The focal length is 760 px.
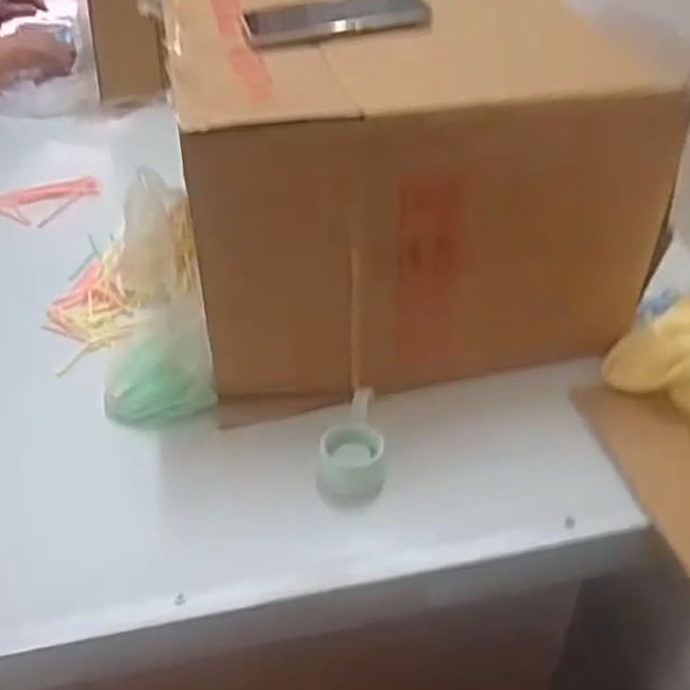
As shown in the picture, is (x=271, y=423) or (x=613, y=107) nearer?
(x=613, y=107)

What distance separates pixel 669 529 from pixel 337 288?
354 millimetres

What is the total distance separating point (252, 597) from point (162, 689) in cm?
60.7

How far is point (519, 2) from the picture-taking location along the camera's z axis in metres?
0.86

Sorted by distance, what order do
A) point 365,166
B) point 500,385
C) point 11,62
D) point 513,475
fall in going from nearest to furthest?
point 365,166, point 513,475, point 500,385, point 11,62

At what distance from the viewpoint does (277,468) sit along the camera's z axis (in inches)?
25.32

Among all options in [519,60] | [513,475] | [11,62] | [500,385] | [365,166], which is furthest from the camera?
[11,62]

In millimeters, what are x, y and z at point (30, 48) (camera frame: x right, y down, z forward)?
(-545, -513, 1325)

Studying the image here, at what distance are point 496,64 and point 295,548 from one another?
60.8 cm

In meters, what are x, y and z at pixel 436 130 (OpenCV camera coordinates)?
(0.066, -0.155, 0.559)

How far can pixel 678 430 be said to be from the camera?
0.66m

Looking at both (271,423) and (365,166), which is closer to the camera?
(365,166)

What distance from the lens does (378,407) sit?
707 millimetres

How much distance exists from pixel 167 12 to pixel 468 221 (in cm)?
35.9

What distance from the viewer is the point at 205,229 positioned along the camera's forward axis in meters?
0.58

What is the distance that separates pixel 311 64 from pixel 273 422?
30.3 cm

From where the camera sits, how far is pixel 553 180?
60.6 cm

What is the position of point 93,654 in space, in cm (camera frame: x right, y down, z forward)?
(-34.9, 42.9, 104.5)

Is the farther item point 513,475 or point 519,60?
point 519,60

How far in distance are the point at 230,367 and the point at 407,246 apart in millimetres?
189

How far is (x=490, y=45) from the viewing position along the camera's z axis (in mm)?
882

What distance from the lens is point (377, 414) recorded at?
27.51 inches

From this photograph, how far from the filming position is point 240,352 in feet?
2.15
